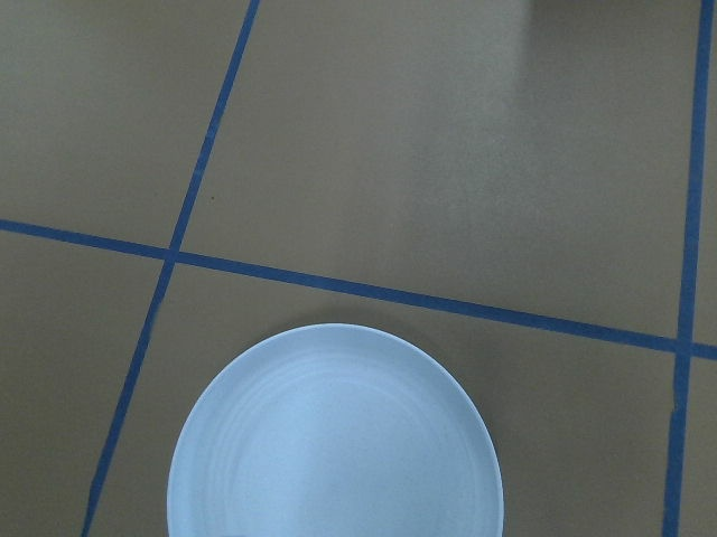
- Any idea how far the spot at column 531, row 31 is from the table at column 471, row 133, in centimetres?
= 11.0
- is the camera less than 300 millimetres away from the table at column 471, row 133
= no
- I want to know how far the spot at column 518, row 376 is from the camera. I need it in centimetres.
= 38.0
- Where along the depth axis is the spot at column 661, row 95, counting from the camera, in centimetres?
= 41.9
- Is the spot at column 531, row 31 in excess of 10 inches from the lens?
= yes
